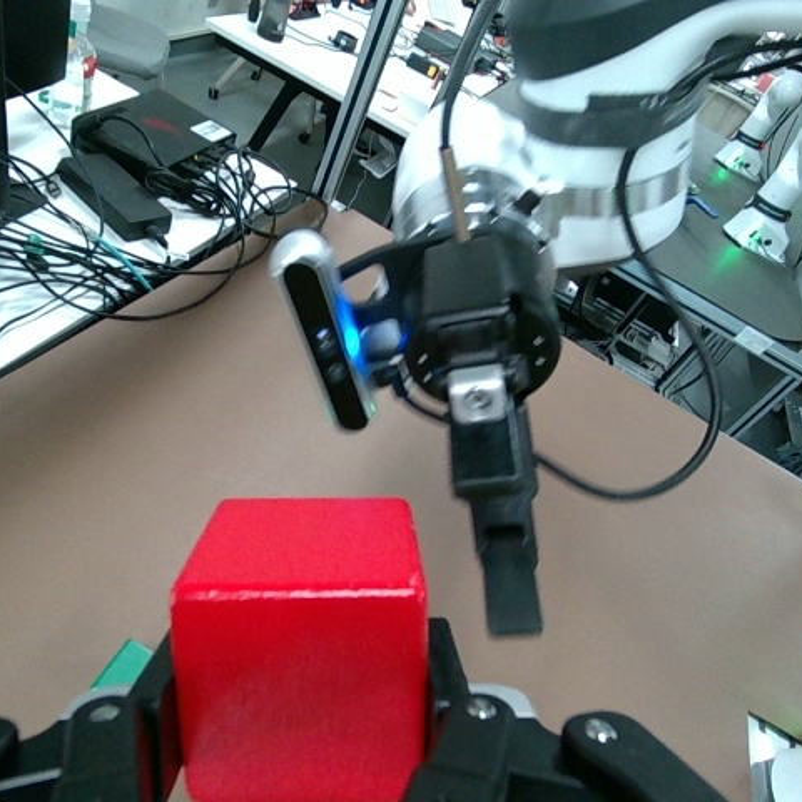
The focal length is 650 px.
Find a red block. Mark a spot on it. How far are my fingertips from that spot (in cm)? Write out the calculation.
Where the fingertips would meet: pixel (308, 653), depth: about 16.4 cm
Red block: pixel (298, 609), depth: about 12.2 cm
Forward = object depth - fingertip depth = 12.2 - 16.4 = -4.2 cm
Right of the fingertips: about 0.1 cm
Down from the fingertips: about -2.4 cm
Distance = sqrt(forward^2 + right^2 + down^2) = sqrt((-4.2)^2 + 0.1^2 + (-2.4)^2) = 4.8 cm
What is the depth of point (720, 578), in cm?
92.7
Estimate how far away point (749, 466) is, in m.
1.178
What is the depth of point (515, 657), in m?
0.707
